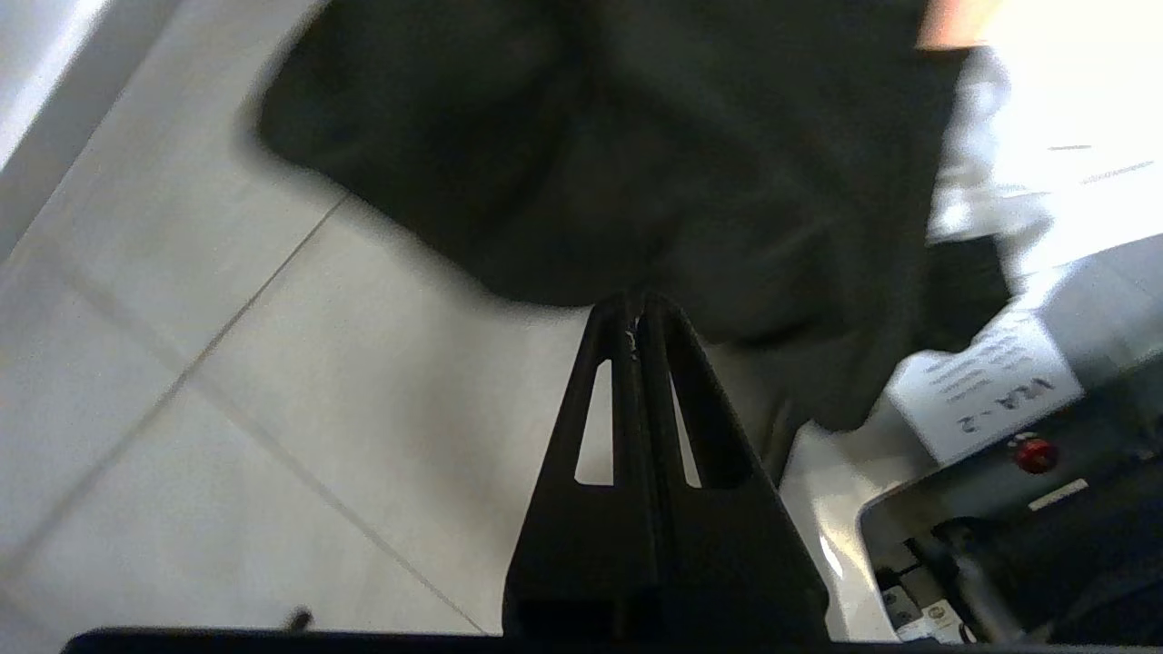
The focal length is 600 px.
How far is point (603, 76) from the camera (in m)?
0.261
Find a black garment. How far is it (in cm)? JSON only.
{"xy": [676, 146], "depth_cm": 27.3}
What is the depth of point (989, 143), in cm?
28.1
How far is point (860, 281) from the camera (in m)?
0.298
